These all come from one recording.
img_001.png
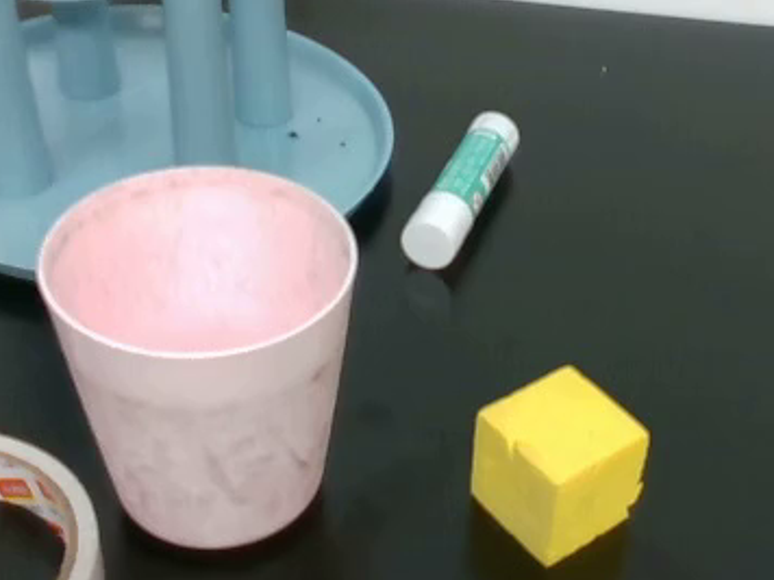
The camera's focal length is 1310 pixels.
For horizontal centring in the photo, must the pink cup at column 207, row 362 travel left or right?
right

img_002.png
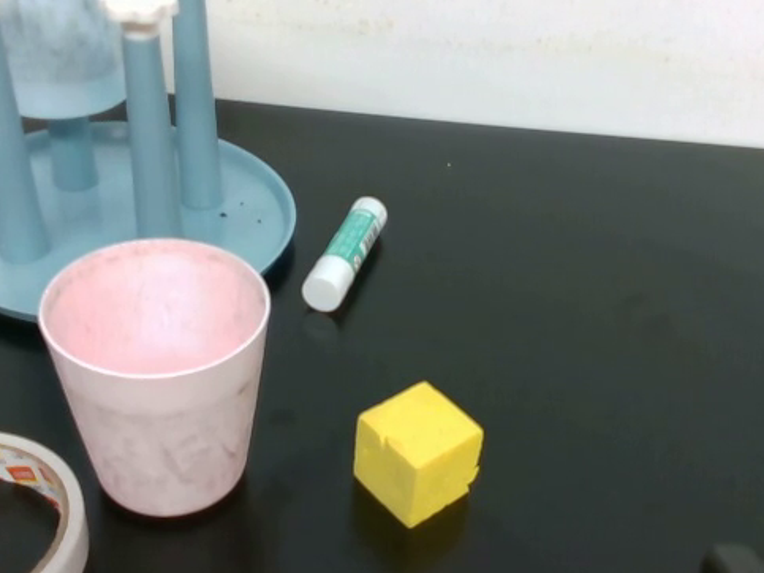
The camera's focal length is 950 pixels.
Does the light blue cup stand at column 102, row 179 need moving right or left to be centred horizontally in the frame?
right

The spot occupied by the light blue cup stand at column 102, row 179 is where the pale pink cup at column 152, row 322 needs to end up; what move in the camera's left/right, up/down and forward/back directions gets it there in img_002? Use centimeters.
6.1 to the left, 8.0 up and 14.8 forward

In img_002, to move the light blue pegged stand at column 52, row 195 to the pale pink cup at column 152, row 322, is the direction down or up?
down

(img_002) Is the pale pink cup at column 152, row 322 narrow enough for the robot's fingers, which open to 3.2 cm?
No.

